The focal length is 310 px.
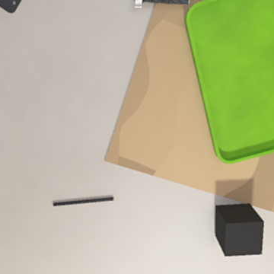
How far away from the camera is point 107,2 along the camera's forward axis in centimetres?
33.6

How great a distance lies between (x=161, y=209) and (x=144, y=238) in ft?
0.156

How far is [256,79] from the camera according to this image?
358mm

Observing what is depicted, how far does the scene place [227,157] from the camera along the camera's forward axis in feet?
1.257

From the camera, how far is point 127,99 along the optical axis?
36.3 centimetres

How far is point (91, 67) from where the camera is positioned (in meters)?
0.355

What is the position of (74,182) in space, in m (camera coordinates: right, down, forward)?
(-0.080, 0.057, 0.392)

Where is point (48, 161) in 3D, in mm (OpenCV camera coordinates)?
(-110, 31, 384)

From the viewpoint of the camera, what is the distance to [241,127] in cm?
37.3

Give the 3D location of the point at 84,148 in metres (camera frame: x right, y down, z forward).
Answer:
(-0.065, 0.014, 0.380)

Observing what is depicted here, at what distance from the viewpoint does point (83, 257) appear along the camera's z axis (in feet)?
1.385

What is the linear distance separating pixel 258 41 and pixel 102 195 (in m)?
0.259

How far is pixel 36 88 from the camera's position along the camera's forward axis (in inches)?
14.15

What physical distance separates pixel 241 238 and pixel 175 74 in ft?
0.679

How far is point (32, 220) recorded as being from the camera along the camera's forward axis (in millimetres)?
406
